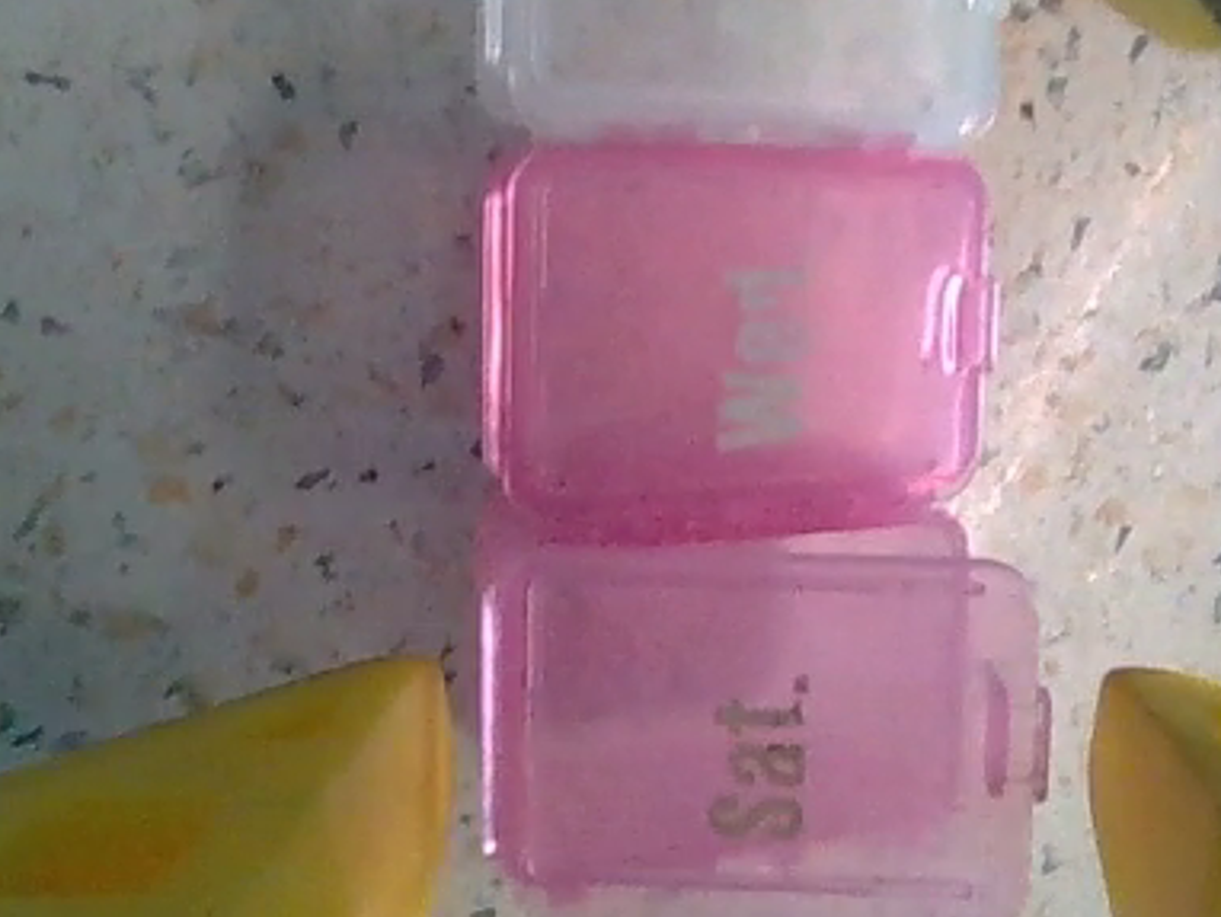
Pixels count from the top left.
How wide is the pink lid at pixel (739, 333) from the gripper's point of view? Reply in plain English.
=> Probably around 0.041 m.
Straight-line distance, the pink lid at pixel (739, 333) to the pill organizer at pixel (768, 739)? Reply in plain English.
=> That's roughly 0.031 m.
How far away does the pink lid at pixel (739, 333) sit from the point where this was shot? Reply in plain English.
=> It's about 0.095 m away.
